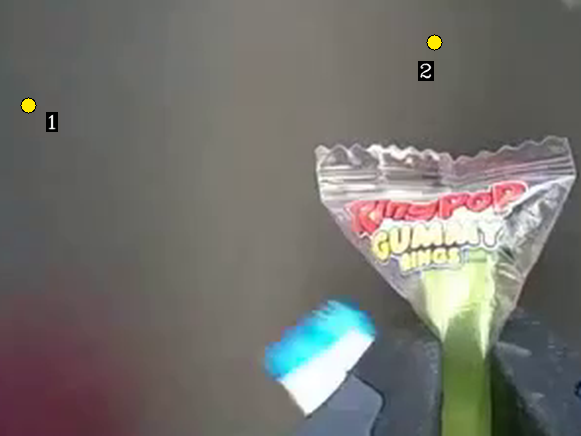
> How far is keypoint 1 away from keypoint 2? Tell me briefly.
Around 6.3 inches, point to point.
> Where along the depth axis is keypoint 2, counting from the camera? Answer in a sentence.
Keypoint 2 sits about 9.0 inches away.
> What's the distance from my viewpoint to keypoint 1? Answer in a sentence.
It's 10.3 inches away.
